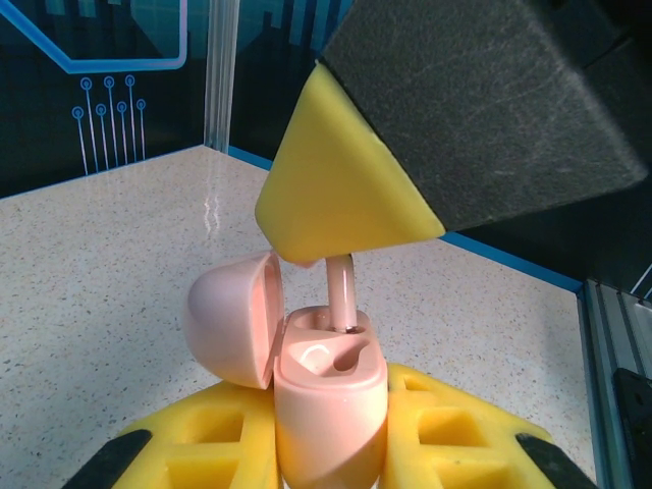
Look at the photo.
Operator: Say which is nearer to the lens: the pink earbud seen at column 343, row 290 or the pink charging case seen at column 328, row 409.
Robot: The pink charging case
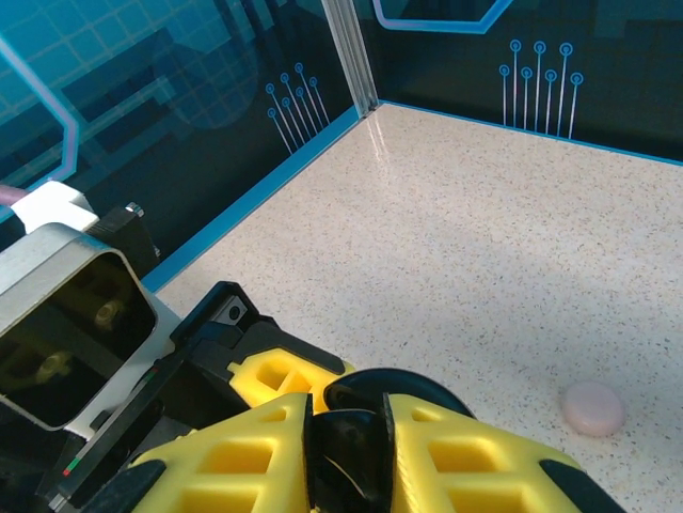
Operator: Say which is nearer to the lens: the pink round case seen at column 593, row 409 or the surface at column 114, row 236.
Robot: The surface at column 114, row 236
